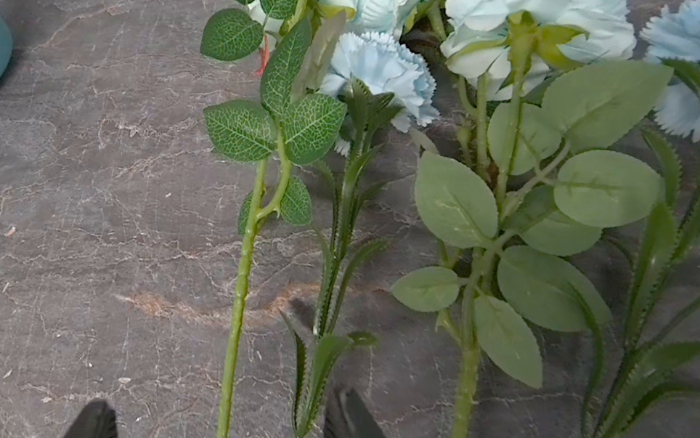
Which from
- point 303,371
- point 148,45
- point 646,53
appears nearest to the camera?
point 303,371

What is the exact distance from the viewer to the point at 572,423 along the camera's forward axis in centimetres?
23.0

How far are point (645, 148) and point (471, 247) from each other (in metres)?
0.106

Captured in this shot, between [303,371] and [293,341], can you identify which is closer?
[303,371]

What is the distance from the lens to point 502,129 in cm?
26.3

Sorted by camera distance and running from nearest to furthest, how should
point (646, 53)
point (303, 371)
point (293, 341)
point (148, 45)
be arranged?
point (303, 371) → point (293, 341) → point (646, 53) → point (148, 45)

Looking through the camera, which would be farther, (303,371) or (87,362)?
(87,362)

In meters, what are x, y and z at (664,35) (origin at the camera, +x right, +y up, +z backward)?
(0.132, 0.077, -0.253)

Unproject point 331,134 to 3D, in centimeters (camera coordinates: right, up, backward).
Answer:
(-1.0, 3.7, -22.8)

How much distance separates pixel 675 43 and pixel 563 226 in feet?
0.294

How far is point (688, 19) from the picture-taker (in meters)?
0.244

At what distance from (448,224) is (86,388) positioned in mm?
200

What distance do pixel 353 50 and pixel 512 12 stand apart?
76 millimetres

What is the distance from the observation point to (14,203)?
0.305 metres

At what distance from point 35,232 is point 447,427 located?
0.265 metres

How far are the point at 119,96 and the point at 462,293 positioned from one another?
26.9 centimetres

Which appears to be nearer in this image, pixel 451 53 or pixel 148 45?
pixel 451 53

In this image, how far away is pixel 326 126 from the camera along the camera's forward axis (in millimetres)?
229

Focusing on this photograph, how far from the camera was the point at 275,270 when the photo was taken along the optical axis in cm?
26.6

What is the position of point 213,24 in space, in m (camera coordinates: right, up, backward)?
(-0.075, 0.102, -0.257)

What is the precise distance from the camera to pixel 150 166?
0.306 meters

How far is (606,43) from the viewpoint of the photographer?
255mm

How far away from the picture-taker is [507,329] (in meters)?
0.221
